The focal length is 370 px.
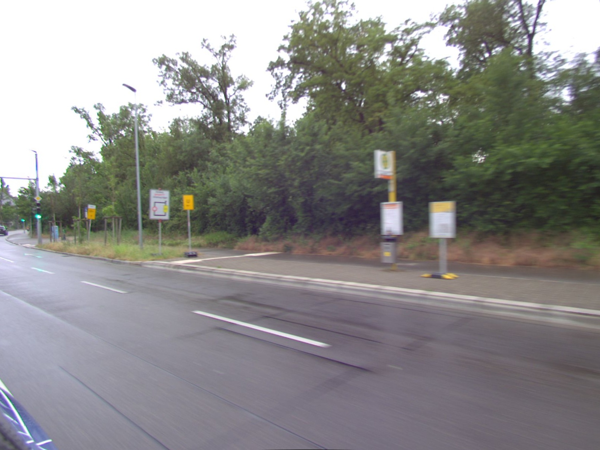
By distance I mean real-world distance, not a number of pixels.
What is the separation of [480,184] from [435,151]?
198 centimetres

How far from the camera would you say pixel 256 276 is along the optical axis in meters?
10.4

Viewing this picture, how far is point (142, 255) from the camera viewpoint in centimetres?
1634

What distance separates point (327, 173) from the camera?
749 inches

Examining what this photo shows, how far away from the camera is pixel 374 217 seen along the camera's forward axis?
1668 cm

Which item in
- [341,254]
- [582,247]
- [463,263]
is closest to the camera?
[582,247]

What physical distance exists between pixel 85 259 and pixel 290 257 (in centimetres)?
1156

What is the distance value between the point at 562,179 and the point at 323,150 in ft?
29.7

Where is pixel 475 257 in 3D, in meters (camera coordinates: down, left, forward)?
(1.01, -5.67, 11.95)

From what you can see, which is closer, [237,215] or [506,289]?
[506,289]

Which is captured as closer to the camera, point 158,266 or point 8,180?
point 158,266

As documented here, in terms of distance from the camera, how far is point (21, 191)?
51.6 meters

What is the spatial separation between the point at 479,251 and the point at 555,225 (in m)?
2.94

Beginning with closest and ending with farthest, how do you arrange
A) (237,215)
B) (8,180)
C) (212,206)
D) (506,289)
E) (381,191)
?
(506,289), (381,191), (237,215), (212,206), (8,180)

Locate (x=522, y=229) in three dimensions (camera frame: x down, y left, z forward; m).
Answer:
(0.15, -7.74, 12.81)

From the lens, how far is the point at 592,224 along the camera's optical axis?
11489mm

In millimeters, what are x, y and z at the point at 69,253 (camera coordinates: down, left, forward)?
(1651, 13734, 22720)

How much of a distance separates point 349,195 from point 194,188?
1988 centimetres

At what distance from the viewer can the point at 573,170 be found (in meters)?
11.2

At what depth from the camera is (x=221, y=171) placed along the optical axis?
2729cm

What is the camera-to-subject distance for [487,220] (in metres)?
13.4

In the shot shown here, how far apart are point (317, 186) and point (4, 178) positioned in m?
28.8

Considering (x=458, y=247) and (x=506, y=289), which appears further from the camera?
(x=458, y=247)
